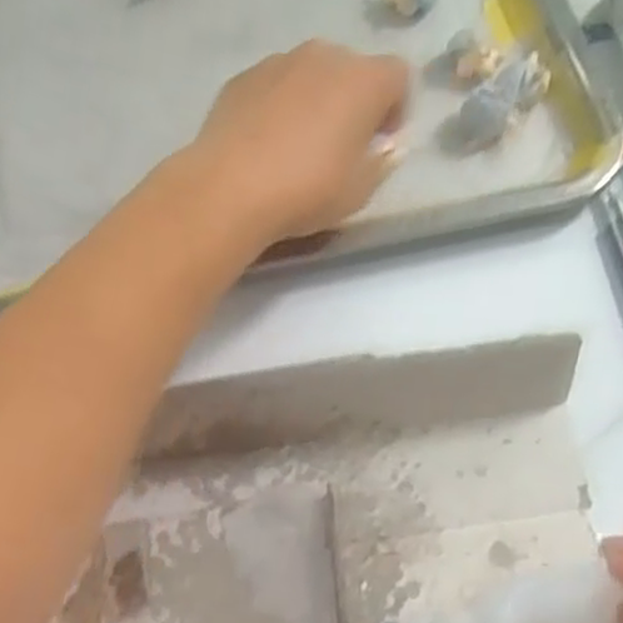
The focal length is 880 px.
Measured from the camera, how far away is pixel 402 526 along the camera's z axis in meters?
0.364

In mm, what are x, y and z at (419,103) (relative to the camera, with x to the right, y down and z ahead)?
(56, -108, 459)

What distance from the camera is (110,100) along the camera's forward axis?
1.476 feet

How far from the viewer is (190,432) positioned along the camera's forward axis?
0.361 meters

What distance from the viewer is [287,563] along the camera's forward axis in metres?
0.355

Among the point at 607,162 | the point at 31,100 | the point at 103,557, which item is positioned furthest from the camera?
the point at 31,100

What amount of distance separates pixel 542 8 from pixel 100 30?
0.235 m

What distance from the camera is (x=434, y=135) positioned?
0.448 meters

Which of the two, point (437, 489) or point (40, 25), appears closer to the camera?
point (437, 489)

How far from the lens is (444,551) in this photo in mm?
360

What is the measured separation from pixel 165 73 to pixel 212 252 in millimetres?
199

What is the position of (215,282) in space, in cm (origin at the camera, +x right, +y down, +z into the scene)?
(-3.2, -1.0, 29.6)

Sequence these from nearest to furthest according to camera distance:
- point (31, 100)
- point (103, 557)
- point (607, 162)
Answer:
point (103, 557), point (607, 162), point (31, 100)

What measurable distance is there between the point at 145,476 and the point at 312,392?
81 millimetres

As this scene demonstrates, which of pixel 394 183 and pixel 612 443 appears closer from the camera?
pixel 612 443

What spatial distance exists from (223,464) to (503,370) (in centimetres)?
12.3

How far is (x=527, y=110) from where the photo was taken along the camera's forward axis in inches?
17.63

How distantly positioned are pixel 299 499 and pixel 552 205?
176 millimetres

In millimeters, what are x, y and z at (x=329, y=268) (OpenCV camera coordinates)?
(8, -20, 410)

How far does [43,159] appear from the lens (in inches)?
17.13

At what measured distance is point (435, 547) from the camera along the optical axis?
36.1cm

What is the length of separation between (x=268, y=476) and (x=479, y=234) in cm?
15.2
